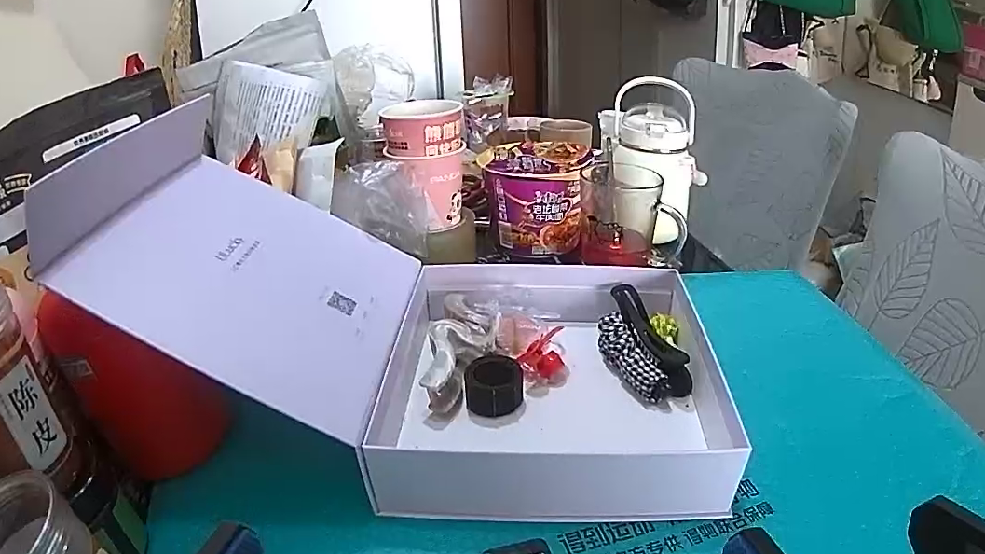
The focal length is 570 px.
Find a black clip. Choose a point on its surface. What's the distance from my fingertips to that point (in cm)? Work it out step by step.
Where the fingertips would meet: pixel (484, 511), depth ≈ 13.1 cm
Black clip: pixel (638, 353), depth ≈ 42.2 cm
Ahead = object depth − fingertip depth = 42.2 − 13.1 = 29.1 cm
Right of the fingertips ≈ 11.6 cm
Down from the fingertips ≈ -4.2 cm
Straight-line distance = √(ahead² + right² + down²) = √(29.1² + 11.6² + (-4.2)²) = 31.6 cm
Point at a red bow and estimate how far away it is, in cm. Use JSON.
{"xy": [545, 358], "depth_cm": 43.2}
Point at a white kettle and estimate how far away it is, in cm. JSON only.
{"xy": [653, 142], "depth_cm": 58.5}
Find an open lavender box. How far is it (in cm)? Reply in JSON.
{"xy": [555, 480], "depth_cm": 31.2}
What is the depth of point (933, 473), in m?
0.327
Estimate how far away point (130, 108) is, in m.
0.356
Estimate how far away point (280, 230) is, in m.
0.406
